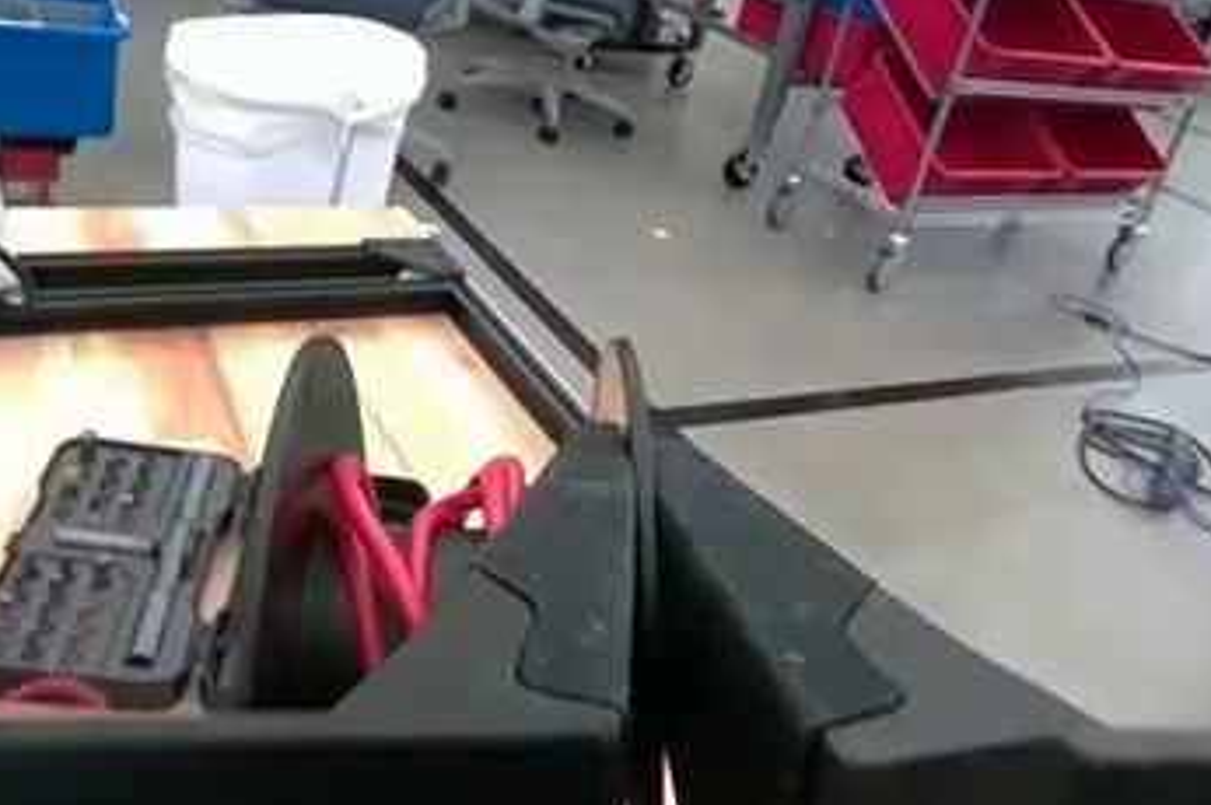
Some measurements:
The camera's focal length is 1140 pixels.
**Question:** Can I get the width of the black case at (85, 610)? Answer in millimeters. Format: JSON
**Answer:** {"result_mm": 85}

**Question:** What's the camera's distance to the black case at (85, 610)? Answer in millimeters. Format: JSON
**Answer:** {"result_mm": 469}

